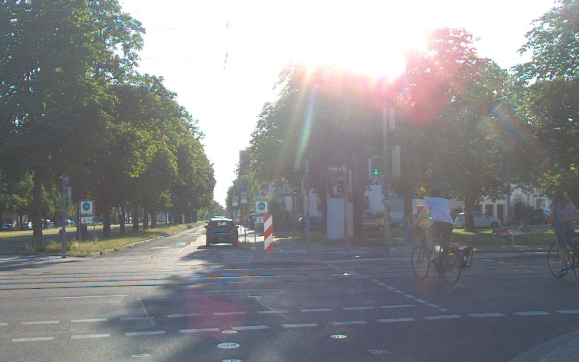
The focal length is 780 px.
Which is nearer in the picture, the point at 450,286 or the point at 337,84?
the point at 450,286

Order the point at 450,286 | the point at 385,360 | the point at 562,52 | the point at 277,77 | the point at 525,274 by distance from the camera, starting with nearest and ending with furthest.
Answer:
the point at 385,360, the point at 450,286, the point at 525,274, the point at 562,52, the point at 277,77

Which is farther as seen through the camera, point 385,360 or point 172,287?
point 172,287

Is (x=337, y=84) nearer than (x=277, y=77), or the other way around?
(x=337, y=84)

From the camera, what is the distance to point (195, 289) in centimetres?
1484

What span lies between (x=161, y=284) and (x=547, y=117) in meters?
22.8

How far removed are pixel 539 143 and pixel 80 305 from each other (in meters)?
27.8

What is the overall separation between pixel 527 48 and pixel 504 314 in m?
28.5

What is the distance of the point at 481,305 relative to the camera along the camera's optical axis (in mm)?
12171

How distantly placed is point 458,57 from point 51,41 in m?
18.1

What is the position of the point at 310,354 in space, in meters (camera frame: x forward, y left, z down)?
(8.54, -0.24, 1.83)

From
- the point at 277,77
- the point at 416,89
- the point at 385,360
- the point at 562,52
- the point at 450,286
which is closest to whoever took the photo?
the point at 385,360

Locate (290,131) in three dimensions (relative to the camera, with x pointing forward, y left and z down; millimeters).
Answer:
(43113, -59, -2579)

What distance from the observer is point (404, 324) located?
34.4 feet

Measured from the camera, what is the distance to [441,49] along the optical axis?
32615 millimetres

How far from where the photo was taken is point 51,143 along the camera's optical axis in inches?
1392

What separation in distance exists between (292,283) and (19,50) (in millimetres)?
23699

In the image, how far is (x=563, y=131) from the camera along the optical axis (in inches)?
1316

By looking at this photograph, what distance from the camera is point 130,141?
52.0 m

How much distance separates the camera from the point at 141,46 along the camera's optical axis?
47.5 m

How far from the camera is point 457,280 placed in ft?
52.1

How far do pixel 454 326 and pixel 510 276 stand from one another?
6584mm

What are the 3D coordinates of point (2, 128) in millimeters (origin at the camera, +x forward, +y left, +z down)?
(38043, 14193, -2451)
